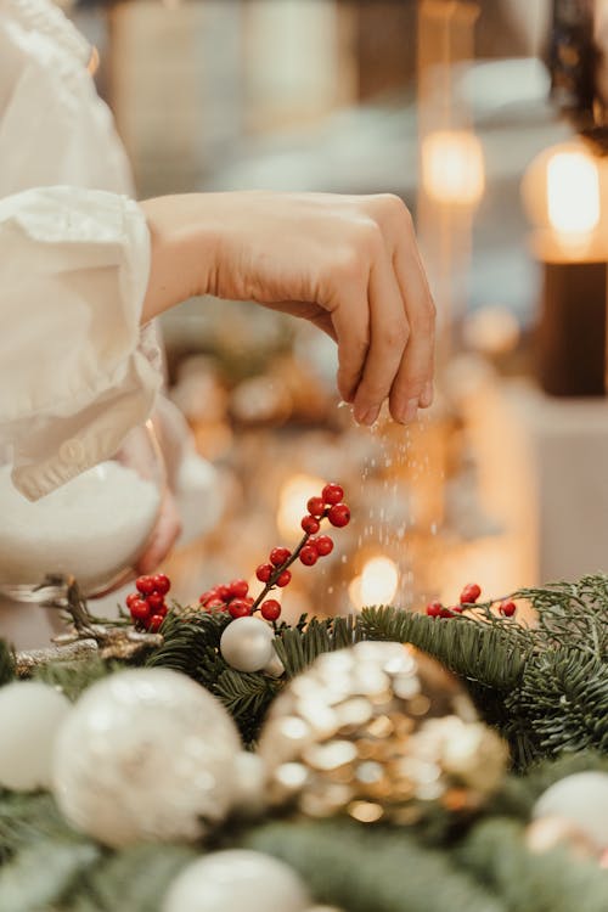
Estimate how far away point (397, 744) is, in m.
0.627
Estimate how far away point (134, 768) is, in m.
0.604
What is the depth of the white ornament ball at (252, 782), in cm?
61.5
